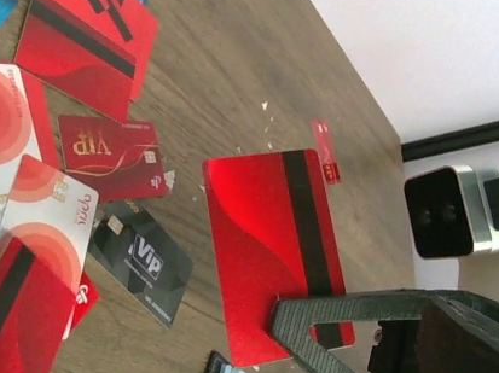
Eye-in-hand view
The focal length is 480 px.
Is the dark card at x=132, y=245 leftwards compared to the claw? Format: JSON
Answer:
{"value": true}
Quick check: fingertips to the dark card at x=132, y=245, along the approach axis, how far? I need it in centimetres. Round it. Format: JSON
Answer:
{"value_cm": 18}
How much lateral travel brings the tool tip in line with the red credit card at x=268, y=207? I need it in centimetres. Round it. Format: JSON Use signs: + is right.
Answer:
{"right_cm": 3}
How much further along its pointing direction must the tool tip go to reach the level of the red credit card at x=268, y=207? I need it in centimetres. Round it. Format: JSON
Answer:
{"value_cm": 10}
